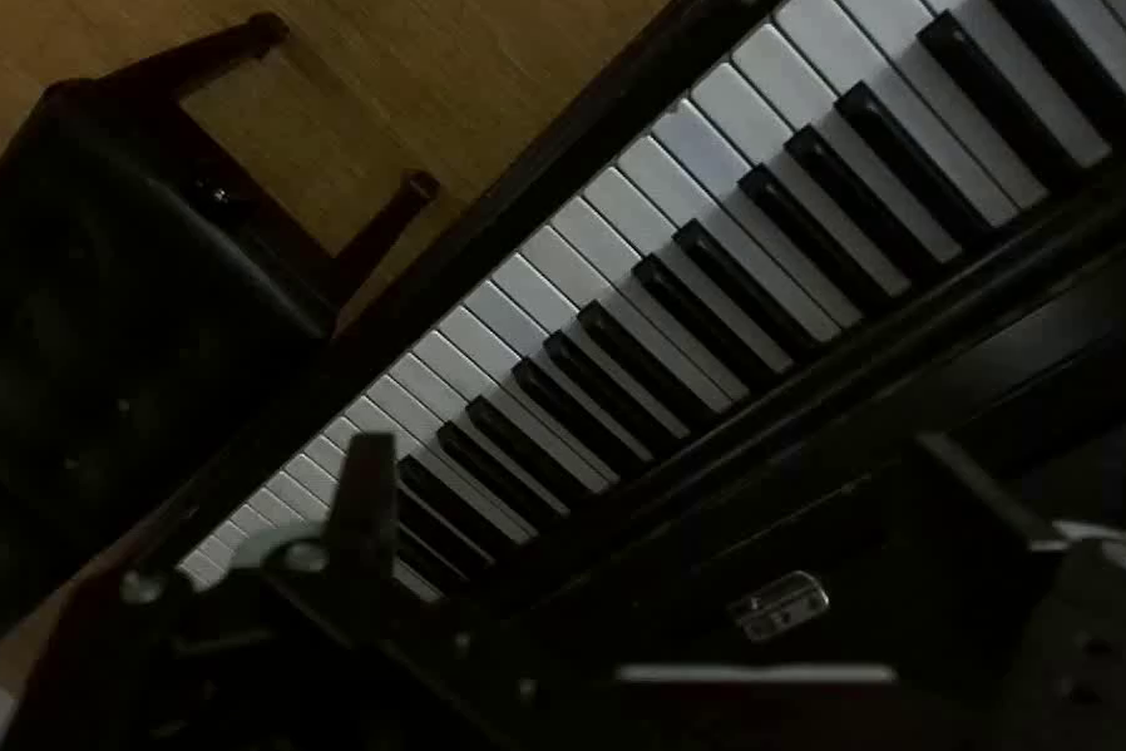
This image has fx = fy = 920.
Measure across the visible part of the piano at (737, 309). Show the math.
Real size ≈ 24.5 cm
Edges: (602, 74), (838, 485)
Size in pixels = √((838 − 602)² + (485 − 74)²) = 474 px
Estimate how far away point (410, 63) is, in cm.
123.6
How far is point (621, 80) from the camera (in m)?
0.470
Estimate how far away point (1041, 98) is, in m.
0.394
